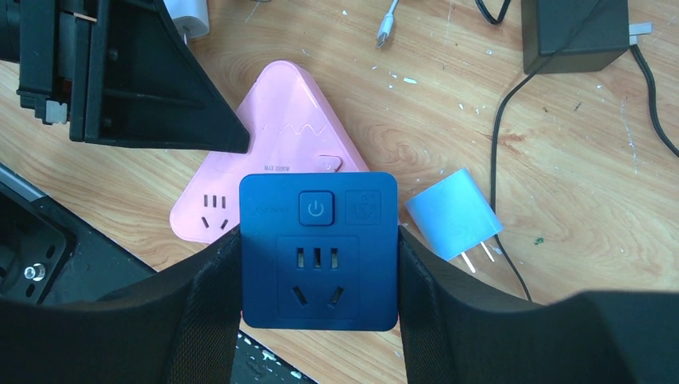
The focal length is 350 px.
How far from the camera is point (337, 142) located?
0.198 meters

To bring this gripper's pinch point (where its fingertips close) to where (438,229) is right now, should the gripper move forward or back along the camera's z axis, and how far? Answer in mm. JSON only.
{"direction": "forward", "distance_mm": 48}

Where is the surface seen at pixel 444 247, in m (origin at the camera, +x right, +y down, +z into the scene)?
(0.062, 0.033, 0.196)

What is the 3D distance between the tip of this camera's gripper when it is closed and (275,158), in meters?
0.076

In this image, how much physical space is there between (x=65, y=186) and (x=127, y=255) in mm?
84

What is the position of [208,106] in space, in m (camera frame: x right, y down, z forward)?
(-0.068, -0.044, 0.183)

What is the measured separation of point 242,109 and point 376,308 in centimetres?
14.8

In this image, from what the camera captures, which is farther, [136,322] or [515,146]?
[515,146]

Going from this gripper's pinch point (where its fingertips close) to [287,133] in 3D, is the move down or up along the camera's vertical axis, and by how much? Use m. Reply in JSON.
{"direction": "up", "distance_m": 0.053}

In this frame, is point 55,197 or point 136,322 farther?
point 55,197

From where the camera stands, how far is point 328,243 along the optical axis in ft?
0.403

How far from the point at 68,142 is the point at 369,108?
0.253 m

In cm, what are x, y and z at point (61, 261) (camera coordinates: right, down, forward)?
(-22.0, 5.7, 27.2)

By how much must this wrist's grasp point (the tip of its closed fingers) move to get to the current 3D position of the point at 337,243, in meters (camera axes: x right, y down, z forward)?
(0.006, 0.000, -0.026)

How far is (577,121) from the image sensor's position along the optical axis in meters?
0.213

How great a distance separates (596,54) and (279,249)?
20.3 centimetres

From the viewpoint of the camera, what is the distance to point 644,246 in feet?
0.662

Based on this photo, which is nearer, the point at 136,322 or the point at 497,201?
the point at 136,322

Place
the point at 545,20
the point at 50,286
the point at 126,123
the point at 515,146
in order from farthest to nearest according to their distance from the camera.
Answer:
1. the point at 50,286
2. the point at 515,146
3. the point at 545,20
4. the point at 126,123

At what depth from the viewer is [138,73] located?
0.518 ft

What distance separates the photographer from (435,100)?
231mm

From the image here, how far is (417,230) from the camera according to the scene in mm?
226

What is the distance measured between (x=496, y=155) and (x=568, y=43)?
72 millimetres

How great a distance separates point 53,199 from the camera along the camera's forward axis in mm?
286

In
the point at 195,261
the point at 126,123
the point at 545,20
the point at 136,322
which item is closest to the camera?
the point at 136,322

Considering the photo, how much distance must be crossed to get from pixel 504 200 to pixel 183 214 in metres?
0.208

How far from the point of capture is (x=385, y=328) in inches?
4.84
